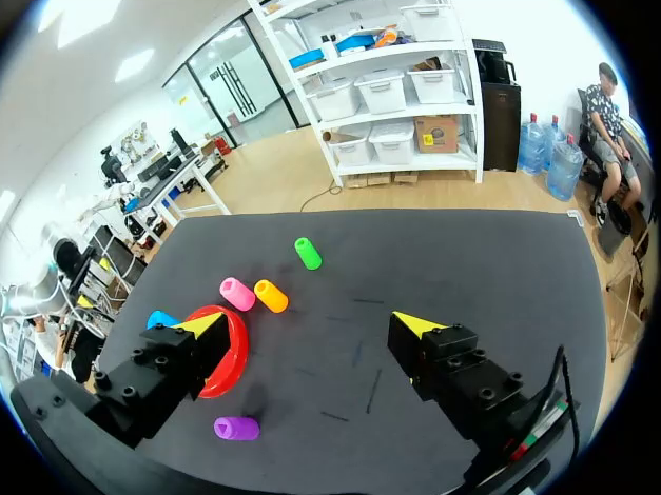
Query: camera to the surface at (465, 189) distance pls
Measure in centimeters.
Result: 130
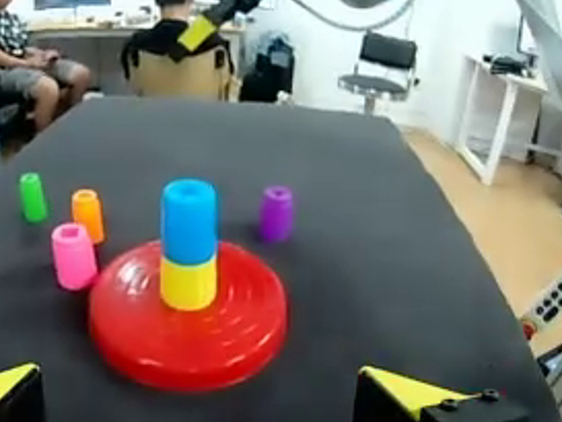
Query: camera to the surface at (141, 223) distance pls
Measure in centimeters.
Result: 49
